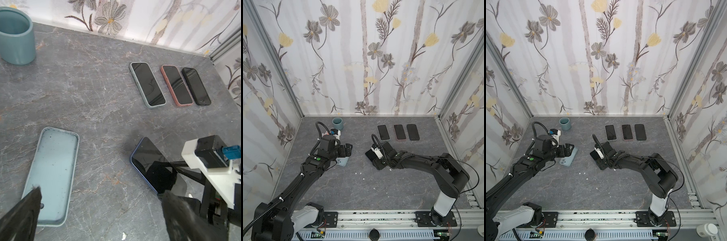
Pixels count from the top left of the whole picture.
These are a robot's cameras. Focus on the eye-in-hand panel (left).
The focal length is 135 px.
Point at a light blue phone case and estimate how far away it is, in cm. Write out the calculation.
Pixel: (53, 173)
Endpoints: (28, 173), (71, 181)
Size in pixels = sqrt((71 - 28)^2 + (181 - 173)^2) = 44 px
Real size: about 7.6 cm
Depth = focal length * real size / size in pixels = 135 * 7.6 / 44 = 23.3 cm
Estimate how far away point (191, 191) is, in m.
0.327
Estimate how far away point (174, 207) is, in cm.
7.8
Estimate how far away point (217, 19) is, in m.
0.539
